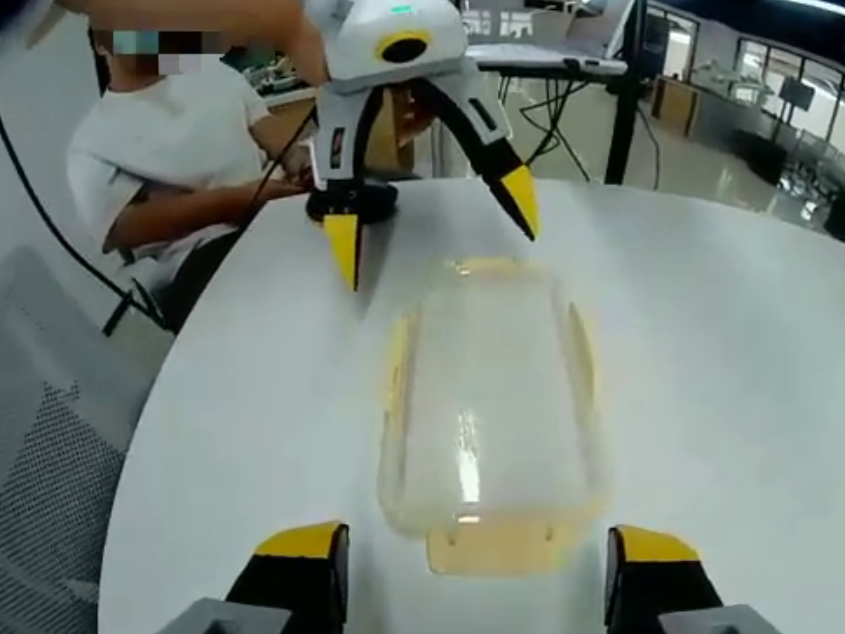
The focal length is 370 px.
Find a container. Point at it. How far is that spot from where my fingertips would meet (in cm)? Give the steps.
Where the fingertips would meet: at (502, 502), depth ~ 12.8 cm
Container: at (483, 397), depth ~ 20.1 cm
Ahead = object depth - fingertip depth = 20.1 - 12.8 = 7.3 cm
Right of the fingertips ~ -0.5 cm
Down from the fingertips ~ -3.1 cm
Distance = sqrt(ahead**2 + right**2 + down**2) = sqrt(7.3**2 + (-0.5)**2 + (-3.1)**2) = 7.9 cm
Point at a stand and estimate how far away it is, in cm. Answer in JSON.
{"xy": [622, 128], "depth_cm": 49.2}
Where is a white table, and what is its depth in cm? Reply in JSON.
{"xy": [784, 410], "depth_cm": 19.0}
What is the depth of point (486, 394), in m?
0.203
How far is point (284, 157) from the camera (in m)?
0.654
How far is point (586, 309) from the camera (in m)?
0.249
